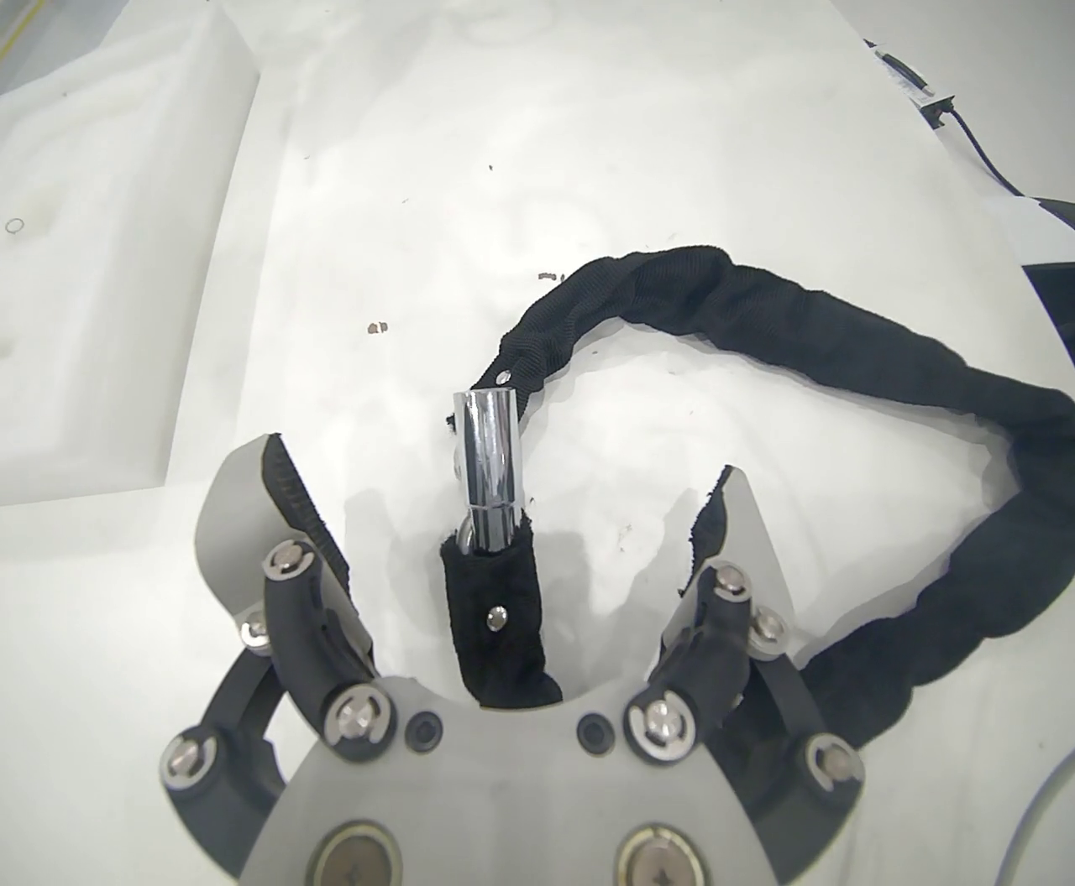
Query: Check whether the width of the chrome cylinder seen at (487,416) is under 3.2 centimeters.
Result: Yes.
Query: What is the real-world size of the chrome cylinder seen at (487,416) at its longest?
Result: It's 4.7 centimeters long.
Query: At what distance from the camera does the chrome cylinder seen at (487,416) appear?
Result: That's 11.6 centimeters.
